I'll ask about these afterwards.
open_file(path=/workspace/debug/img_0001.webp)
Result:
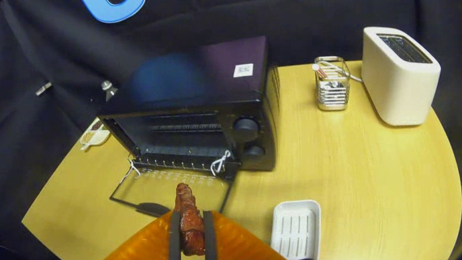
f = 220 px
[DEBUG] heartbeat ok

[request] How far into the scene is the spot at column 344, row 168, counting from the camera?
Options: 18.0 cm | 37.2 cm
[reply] 37.2 cm
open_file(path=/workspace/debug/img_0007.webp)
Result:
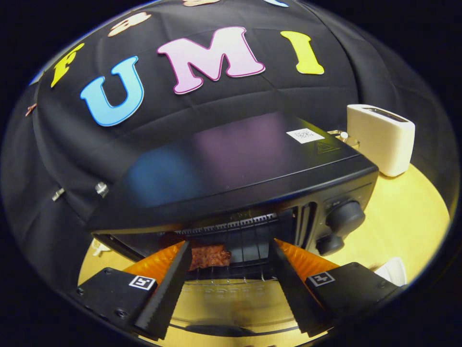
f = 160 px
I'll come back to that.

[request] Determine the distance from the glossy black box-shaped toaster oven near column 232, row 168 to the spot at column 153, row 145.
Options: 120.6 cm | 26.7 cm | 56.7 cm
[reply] 56.7 cm
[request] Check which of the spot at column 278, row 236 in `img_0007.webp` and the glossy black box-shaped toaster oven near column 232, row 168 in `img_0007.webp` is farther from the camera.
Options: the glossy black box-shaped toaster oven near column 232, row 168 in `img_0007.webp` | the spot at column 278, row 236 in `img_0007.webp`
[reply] the spot at column 278, row 236 in `img_0007.webp`
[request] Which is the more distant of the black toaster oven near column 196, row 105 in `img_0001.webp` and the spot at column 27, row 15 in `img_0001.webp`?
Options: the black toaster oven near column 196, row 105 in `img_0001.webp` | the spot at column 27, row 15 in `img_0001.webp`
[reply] the spot at column 27, row 15 in `img_0001.webp`
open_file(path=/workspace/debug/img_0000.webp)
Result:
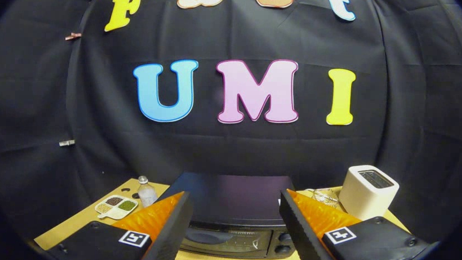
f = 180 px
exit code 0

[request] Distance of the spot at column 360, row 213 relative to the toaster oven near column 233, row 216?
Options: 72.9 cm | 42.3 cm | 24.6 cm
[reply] 42.3 cm
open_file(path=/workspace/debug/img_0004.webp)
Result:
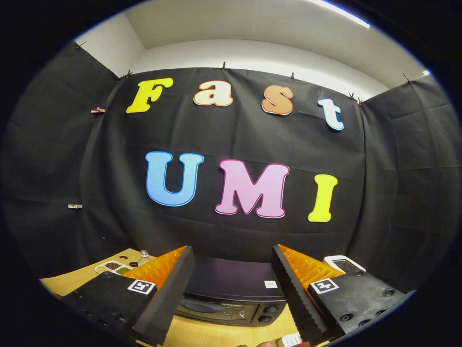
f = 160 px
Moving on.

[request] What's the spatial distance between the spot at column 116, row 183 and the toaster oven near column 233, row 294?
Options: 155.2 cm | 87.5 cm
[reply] 87.5 cm
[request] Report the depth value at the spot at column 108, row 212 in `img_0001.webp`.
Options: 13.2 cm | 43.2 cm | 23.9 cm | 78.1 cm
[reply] 43.2 cm
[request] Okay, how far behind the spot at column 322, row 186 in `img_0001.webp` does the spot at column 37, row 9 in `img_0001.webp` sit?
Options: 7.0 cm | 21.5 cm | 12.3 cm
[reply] 21.5 cm
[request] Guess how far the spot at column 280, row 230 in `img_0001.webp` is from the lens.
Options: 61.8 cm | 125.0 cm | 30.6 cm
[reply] 30.6 cm
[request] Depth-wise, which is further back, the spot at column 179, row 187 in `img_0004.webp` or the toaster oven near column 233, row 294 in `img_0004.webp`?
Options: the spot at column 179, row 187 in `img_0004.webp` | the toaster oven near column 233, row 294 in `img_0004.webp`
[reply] the spot at column 179, row 187 in `img_0004.webp`
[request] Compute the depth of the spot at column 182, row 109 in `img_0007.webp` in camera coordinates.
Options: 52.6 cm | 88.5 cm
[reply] 52.6 cm
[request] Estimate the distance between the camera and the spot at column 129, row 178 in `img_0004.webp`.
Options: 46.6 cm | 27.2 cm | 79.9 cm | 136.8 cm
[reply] 79.9 cm
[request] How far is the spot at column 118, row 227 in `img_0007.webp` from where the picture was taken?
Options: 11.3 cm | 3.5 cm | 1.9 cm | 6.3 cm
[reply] 11.3 cm
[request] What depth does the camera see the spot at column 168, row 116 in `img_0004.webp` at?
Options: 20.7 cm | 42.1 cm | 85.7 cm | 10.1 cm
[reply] 85.7 cm
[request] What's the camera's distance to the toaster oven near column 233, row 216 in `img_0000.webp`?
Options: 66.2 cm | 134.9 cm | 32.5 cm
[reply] 32.5 cm
